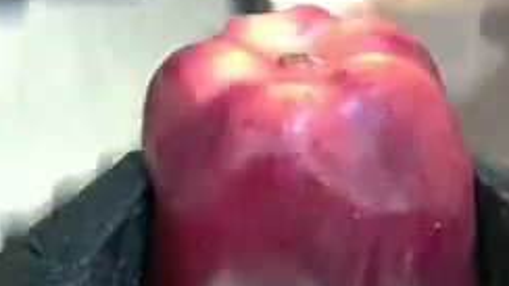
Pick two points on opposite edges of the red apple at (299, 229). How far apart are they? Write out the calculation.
Actual size ≈ 4.1 cm
Opposite edges: (154, 231), (475, 228)
Size in the image = √((475 − 154)² + (231 − 228)²) = 321 px
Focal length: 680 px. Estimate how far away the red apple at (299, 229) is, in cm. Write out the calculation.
Distance = focal length × actual size / size in the image = 680 × 4.1 / 321 = 8.7 cm
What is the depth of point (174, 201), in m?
0.085
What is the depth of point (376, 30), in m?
0.098
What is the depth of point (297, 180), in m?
0.078
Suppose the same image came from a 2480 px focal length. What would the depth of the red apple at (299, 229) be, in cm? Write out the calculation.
Distance = focal length × actual size / size in the image = 2480 × 4.1 / 321 = 31.7 cm
